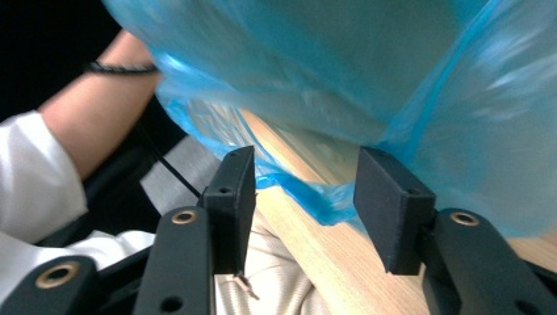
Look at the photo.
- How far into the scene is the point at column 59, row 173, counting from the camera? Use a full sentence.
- The range from the camera to the point at column 59, row 173 is 35.7 centimetres.
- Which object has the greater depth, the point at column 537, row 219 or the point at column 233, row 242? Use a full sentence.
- In this photo, of the point at column 537, row 219 and the point at column 233, row 242, the more distant one is the point at column 537, row 219.
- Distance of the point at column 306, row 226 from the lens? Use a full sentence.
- From the viewpoint of this photo, the point at column 306, row 226 is 23.5 centimetres away.
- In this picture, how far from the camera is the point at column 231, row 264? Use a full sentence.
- The depth of the point at column 231, row 264 is 8.0 centimetres.
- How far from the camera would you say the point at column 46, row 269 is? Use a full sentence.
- The range from the camera to the point at column 46, row 269 is 5.7 centimetres.
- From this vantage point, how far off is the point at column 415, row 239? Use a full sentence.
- The distance from the camera to the point at column 415, row 239 is 7.7 centimetres.
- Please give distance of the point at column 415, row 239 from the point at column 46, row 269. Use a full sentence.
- In the real scene, the point at column 415, row 239 and the point at column 46, row 269 are separated by 8.6 centimetres, point to point.
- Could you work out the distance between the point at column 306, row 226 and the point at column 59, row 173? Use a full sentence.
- The 3D distance between the point at column 306, row 226 and the point at column 59, row 173 comes to 32.5 centimetres.
